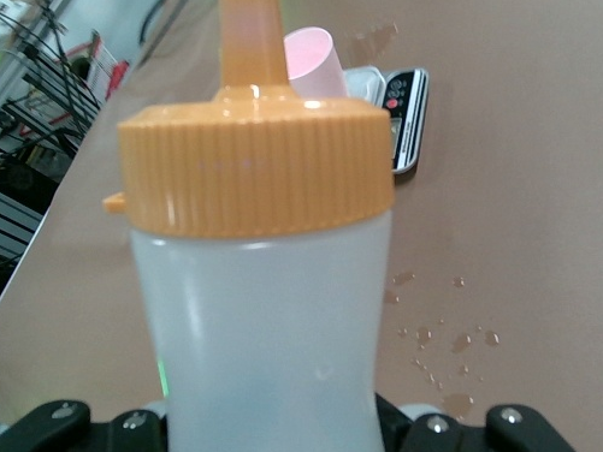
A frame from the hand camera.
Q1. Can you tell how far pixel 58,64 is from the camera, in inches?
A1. 56.7 in

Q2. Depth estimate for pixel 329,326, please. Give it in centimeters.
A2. 8.4 cm

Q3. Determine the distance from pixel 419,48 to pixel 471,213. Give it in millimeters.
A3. 256 mm

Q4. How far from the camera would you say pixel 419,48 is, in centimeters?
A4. 57.7 cm

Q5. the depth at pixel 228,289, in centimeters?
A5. 8.0 cm

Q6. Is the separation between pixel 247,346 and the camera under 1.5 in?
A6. no

